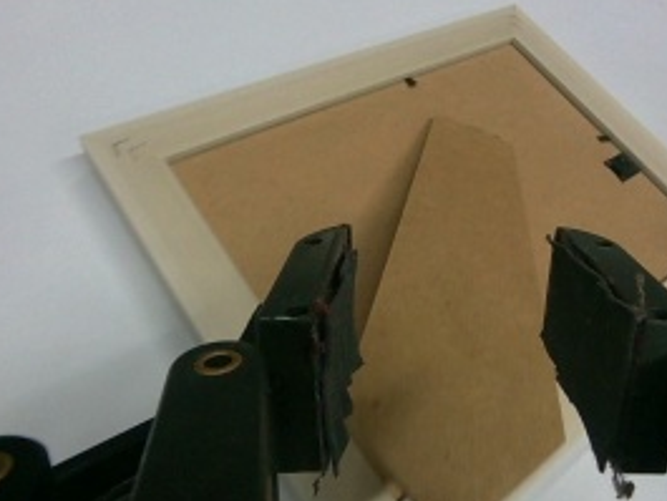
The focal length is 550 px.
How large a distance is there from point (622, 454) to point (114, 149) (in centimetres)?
20.9

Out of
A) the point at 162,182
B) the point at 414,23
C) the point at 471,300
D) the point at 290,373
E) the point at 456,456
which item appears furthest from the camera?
the point at 414,23

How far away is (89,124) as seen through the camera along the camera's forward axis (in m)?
0.254

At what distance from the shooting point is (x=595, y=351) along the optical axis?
81mm

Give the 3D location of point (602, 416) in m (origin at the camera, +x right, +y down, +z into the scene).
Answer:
(0.041, 0.025, 0.079)

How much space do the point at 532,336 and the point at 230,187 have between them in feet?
0.433

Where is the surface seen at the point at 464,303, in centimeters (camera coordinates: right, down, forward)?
(4.2, 1.7, 17.0)

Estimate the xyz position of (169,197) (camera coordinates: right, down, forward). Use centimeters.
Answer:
(-6.1, -2.0, 21.8)

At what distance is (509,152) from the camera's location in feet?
0.815

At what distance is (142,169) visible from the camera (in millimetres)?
223

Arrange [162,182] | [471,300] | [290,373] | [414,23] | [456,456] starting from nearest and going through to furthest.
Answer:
[290,373], [456,456], [471,300], [162,182], [414,23]

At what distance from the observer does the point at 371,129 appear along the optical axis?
256mm

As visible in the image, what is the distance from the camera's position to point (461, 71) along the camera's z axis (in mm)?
286

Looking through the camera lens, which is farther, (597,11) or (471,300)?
(597,11)

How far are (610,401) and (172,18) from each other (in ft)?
0.956

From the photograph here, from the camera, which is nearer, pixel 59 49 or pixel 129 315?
pixel 129 315

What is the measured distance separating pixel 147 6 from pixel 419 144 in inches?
6.43

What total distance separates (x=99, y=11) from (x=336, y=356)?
27.3 cm

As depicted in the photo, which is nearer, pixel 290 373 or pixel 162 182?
pixel 290 373

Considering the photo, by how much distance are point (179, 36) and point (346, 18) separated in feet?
0.306

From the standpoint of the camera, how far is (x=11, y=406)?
19.1 cm

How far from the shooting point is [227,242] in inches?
8.46

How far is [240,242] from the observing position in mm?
216
